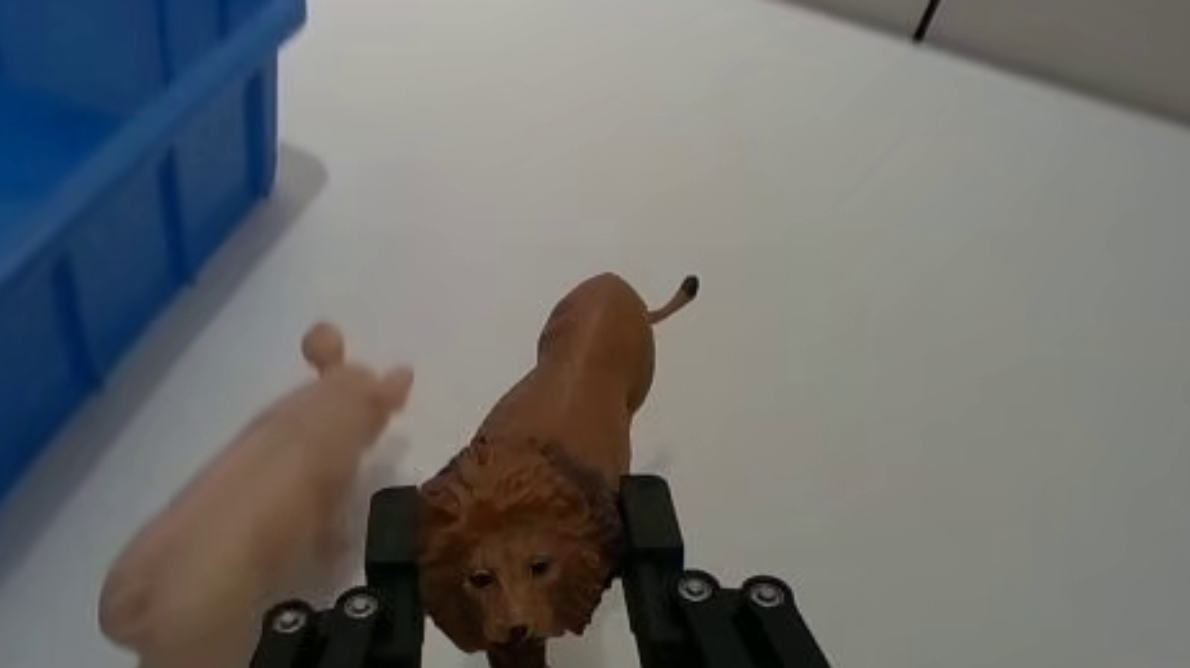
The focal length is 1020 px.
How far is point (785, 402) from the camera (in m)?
0.312
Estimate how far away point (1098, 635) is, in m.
0.266
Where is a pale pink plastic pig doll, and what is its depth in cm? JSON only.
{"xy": [191, 587], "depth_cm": 19.0}
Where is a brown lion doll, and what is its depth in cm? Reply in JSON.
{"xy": [523, 527], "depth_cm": 15.9}
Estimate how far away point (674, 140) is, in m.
0.405
